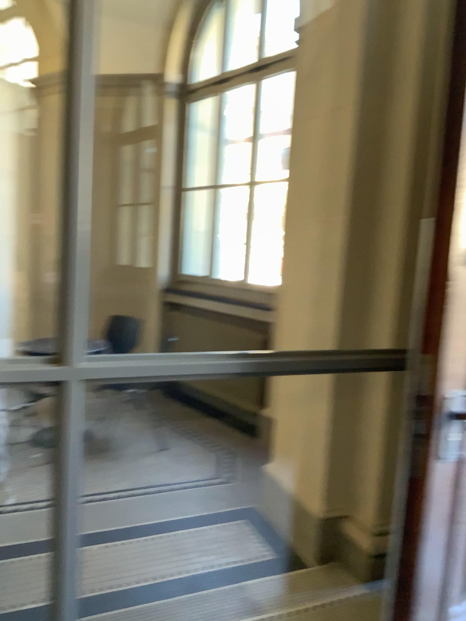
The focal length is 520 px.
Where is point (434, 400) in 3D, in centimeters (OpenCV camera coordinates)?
(59, 27, 155)

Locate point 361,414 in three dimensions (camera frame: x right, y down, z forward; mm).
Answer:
(625, 520, 2561)

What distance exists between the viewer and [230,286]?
4.73 m

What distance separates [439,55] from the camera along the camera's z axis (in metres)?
2.34

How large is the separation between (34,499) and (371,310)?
2.12 meters

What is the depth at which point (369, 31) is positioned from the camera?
92.7 inches

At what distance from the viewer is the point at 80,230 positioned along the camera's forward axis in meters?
1.39

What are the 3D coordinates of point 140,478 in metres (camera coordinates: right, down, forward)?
(-0.60, 1.08, 3.34)

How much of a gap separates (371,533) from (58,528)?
161 centimetres

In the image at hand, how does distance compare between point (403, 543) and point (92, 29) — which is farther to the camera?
point (403, 543)

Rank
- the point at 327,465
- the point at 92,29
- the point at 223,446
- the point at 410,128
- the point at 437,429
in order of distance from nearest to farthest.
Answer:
the point at 92,29 → the point at 437,429 → the point at 410,128 → the point at 327,465 → the point at 223,446

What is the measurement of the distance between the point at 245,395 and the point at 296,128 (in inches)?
105

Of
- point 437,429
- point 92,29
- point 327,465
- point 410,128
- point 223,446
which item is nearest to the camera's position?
point 92,29

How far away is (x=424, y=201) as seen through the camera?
7.82 feet

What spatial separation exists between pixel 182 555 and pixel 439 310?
1806 millimetres

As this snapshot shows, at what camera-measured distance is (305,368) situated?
1762 mm

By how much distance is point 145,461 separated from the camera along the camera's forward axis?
359 centimetres

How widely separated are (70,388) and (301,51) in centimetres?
222

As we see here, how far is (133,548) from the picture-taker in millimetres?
2600

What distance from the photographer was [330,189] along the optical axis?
2604 millimetres

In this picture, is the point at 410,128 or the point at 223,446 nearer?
the point at 410,128

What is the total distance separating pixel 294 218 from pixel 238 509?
5.57 feet
